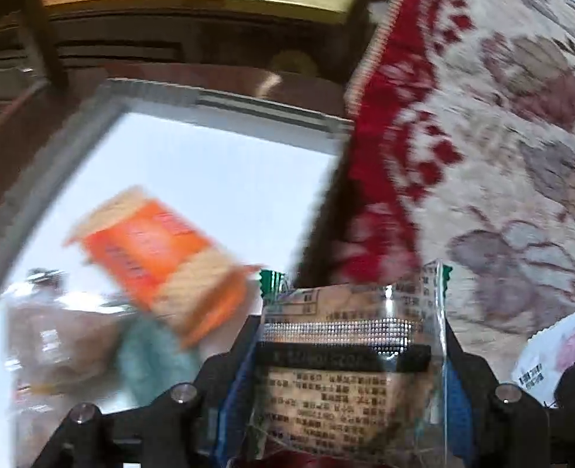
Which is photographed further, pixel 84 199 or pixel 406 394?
pixel 84 199

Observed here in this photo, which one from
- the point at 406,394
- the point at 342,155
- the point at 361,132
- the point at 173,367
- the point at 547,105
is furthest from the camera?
the point at 547,105

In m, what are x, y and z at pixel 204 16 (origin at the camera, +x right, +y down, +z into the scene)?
(-0.146, -0.343, 0.490)

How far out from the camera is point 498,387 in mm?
69

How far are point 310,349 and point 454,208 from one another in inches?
8.42

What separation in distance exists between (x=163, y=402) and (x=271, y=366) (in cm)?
3.7

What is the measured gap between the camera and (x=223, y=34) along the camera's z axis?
51.9 cm

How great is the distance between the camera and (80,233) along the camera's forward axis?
202mm

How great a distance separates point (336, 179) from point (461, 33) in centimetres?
30.7

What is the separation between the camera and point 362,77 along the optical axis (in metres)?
0.395

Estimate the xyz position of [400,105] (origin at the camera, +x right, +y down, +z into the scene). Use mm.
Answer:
(113, -133, 341)

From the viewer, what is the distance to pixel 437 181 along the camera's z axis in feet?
0.919

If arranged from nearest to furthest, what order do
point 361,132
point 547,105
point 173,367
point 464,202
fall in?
point 173,367
point 464,202
point 361,132
point 547,105

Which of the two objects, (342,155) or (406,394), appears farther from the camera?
(342,155)

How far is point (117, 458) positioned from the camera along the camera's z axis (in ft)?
0.230

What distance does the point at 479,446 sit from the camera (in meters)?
0.058

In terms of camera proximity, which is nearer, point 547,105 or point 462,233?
point 462,233

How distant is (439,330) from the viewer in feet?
0.298

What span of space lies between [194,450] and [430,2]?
0.518m

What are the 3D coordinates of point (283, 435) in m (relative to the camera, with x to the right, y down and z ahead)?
(-0.003, 0.061, 0.097)

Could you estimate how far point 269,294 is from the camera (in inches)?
4.83

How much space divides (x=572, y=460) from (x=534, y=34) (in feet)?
1.683

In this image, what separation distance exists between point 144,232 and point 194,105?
0.418 ft
